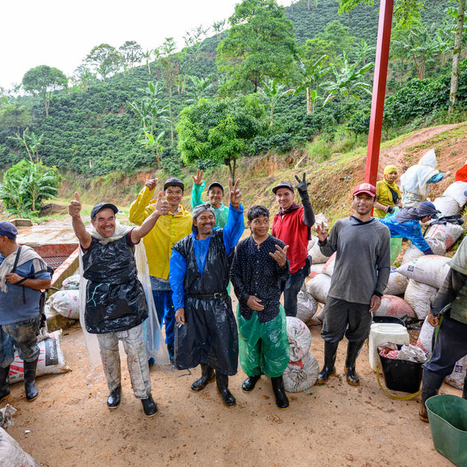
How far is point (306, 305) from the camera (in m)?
4.086
